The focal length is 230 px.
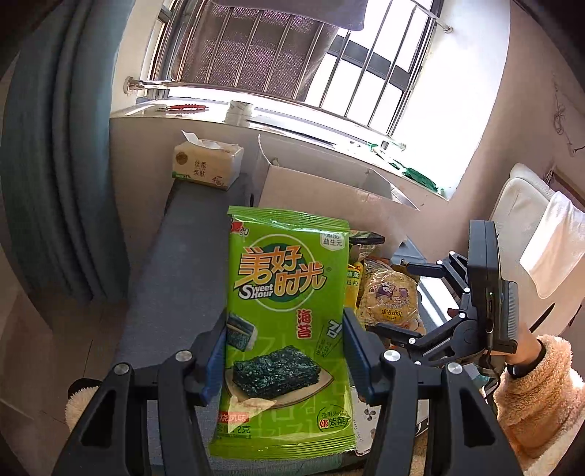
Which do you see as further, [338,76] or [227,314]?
[338,76]

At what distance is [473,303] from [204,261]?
0.30 metres

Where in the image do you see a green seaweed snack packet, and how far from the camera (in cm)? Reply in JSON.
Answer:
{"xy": [287, 318], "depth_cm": 10.0}

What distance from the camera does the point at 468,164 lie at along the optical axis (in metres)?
0.60

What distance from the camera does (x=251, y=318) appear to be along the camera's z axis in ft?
0.32

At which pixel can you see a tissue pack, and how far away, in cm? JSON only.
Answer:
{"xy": [208, 164], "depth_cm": 40.2}

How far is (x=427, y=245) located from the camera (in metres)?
0.84

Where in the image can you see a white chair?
(526,219)

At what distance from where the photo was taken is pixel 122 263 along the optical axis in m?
0.61

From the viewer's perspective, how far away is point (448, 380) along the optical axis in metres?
0.06

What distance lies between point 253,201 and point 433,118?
1.00 meters

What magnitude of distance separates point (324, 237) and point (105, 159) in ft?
1.94

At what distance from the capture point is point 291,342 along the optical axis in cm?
9.8

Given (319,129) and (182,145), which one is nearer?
(182,145)

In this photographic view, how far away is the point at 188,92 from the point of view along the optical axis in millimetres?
777

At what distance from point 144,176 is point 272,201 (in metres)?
0.43

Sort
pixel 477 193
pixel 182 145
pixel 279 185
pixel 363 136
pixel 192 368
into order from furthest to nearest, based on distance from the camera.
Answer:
pixel 363 136 > pixel 477 193 > pixel 182 145 > pixel 279 185 > pixel 192 368

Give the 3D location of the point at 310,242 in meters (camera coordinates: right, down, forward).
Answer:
(0.010, -0.005, 0.105)

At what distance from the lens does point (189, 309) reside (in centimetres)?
21.9

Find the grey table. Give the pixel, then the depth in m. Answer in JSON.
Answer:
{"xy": [182, 278], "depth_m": 0.246}

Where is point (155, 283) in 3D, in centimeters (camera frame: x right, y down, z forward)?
(-15.2, 3.5, 22.6)
